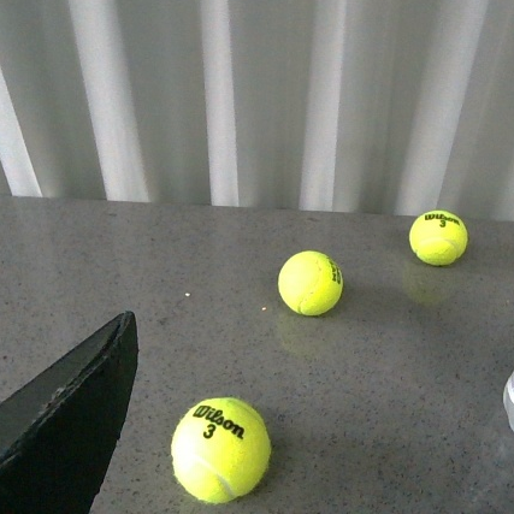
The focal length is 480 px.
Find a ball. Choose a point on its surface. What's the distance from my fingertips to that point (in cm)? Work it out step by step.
Where the fingertips would meet: pixel (328, 333), depth: about 10.2 cm
Ball: pixel (220, 442), depth: about 31.2 cm
Forward = object depth - fingertip depth = 31.2 - 10.2 = 21.0 cm
Right of the fingertips: about -5.1 cm
Down from the fingertips: about 11.6 cm
Distance = sqrt(forward^2 + right^2 + down^2) = sqrt(21.0^2 + (-5.1)^2 + 11.6^2) = 24.5 cm
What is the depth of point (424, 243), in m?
0.58
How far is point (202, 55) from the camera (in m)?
0.60
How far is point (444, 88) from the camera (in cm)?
61.1
